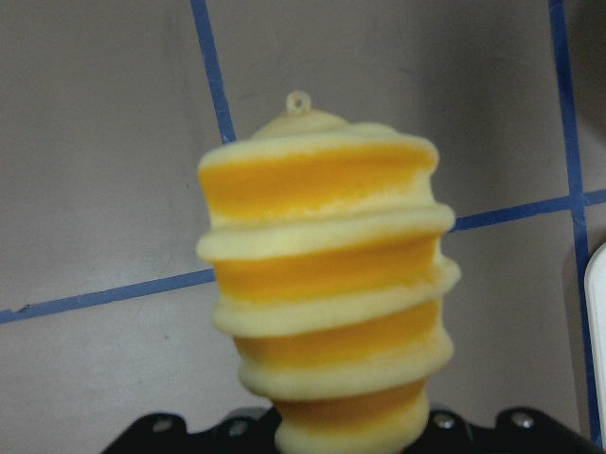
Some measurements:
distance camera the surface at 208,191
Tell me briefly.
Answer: Somewhere near 10.4 cm.
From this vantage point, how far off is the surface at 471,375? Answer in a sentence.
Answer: The depth is 34.4 cm.
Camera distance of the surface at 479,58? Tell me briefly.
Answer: About 30.2 cm.
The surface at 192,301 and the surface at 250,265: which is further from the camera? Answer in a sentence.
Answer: The surface at 192,301 sits farther back.
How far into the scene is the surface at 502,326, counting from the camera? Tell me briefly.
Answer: Approximately 33.7 cm.
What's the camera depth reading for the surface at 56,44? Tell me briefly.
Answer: 29.5 cm from the camera.
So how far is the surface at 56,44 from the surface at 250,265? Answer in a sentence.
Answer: I get 28.5 cm.
